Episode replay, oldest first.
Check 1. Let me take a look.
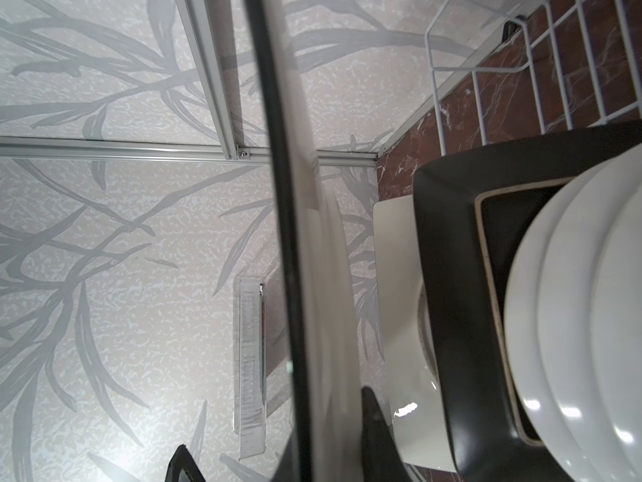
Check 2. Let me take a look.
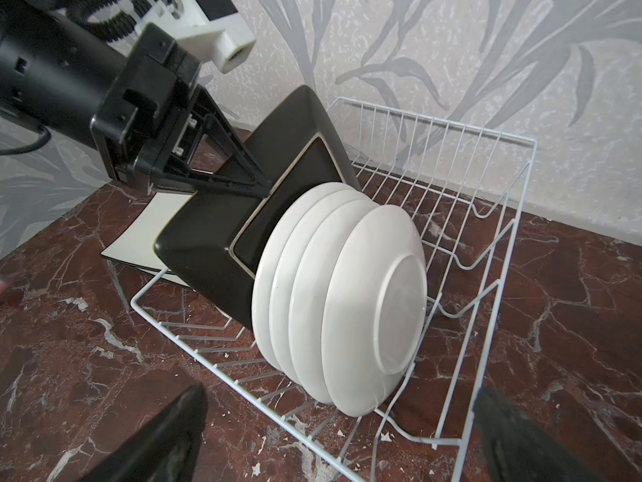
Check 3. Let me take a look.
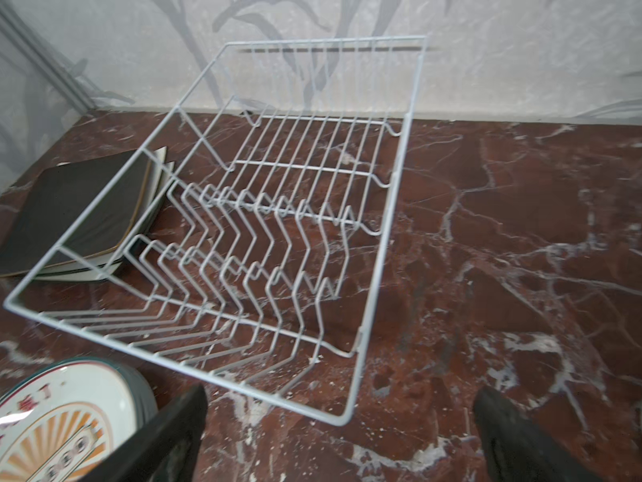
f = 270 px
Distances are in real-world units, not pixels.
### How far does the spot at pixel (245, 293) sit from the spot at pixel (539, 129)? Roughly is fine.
49 cm

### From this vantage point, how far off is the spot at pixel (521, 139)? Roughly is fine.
40 cm

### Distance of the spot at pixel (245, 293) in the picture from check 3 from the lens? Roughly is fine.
35 cm

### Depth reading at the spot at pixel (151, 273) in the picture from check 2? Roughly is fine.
45 cm

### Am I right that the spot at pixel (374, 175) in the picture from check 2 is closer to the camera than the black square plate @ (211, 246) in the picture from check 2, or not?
Nope

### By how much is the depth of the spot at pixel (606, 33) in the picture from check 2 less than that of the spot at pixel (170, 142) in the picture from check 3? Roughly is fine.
26 cm

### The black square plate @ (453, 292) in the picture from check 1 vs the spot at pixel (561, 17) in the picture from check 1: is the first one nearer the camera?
Yep

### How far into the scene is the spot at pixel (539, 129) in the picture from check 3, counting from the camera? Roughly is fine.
40 cm

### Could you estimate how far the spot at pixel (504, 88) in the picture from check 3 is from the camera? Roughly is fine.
43 cm

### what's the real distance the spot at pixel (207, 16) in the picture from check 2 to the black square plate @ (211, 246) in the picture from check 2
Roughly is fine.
15 cm

